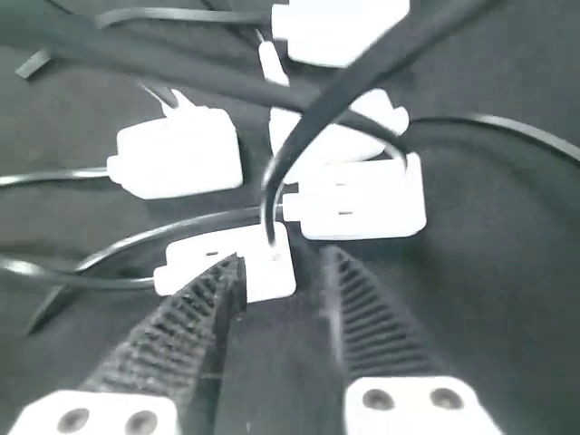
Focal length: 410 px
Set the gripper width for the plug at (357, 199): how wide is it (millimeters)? 30 mm
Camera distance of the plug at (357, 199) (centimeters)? 15.6 cm
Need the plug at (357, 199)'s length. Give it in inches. 2.2 in
